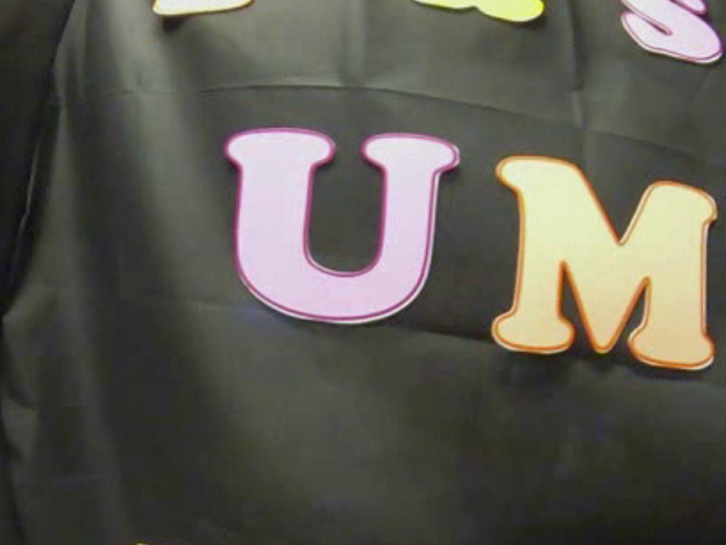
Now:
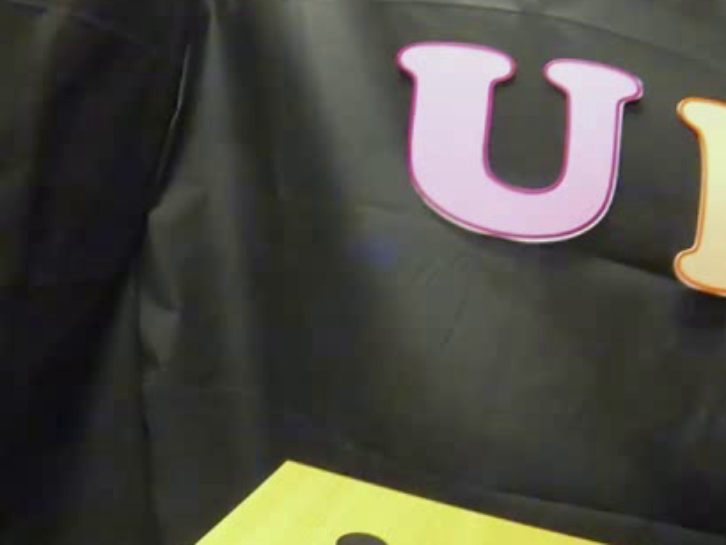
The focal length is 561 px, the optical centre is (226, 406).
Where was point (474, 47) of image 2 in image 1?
[297, 131]
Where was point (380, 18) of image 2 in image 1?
[210, 107]
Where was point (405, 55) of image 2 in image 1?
[232, 145]
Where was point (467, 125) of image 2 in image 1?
[289, 212]
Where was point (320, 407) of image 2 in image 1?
[170, 490]
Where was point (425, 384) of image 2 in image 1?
[262, 462]
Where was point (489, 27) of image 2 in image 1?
[312, 107]
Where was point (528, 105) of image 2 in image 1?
[346, 186]
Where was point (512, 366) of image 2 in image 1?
[343, 440]
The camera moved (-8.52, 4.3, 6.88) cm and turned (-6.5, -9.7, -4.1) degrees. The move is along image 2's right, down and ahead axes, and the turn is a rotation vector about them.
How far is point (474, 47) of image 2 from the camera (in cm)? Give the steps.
Match in image 1: (297, 131)
Lens distortion: too large to triangulate
Depth by eye ≈ 55.6 cm
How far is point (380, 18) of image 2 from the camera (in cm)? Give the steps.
Match in image 1: (210, 107)
Lens distortion: too large to triangulate
Depth by eye ≈ 59.7 cm
